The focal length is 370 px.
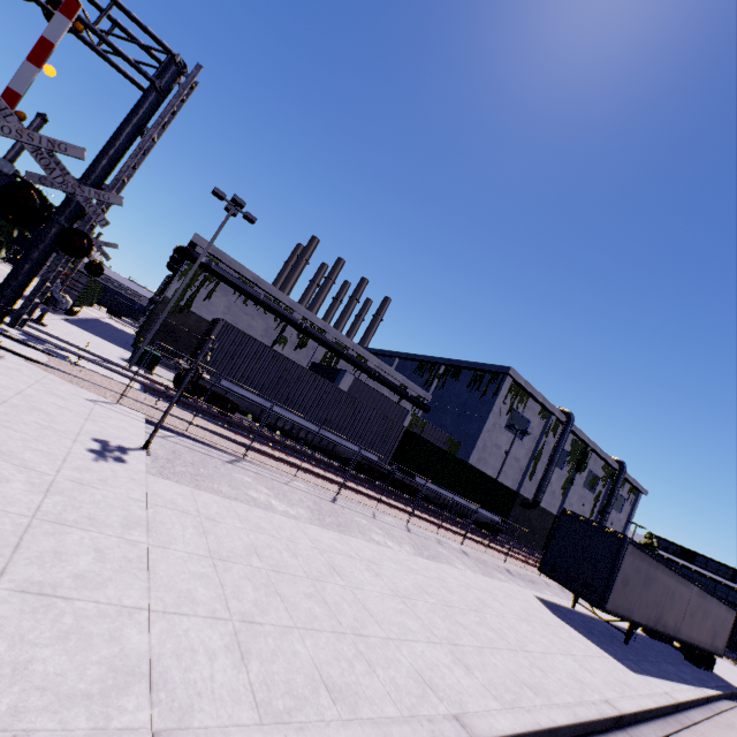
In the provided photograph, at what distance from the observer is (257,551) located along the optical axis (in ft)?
20.0

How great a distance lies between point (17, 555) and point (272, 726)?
9.21 feet

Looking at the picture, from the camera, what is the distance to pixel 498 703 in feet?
17.5

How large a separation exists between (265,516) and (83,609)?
15.4 ft

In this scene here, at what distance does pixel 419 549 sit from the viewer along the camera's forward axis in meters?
13.7

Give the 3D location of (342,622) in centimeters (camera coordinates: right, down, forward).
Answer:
(-37, 364, 529)

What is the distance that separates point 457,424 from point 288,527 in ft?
116

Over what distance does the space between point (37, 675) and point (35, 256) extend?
9591 millimetres

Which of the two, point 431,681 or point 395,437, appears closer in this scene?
point 431,681

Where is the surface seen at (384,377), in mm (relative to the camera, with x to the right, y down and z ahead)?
(1747, 970, 41406)

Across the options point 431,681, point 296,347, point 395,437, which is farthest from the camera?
point 296,347

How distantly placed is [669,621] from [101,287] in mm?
46688

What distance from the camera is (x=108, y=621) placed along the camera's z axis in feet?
10.8

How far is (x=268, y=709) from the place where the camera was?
323 centimetres

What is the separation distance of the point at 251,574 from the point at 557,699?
592cm

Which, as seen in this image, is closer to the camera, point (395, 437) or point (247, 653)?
point (247, 653)

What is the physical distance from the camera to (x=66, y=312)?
29.8 metres

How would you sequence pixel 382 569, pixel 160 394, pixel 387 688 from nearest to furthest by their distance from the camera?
pixel 387 688
pixel 382 569
pixel 160 394

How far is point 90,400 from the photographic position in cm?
953

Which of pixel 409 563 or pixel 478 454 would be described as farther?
pixel 478 454

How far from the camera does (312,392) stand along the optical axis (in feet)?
63.6

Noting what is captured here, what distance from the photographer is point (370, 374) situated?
40.4 meters

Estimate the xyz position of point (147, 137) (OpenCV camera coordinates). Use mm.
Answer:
(-5629, -5894, 9406)
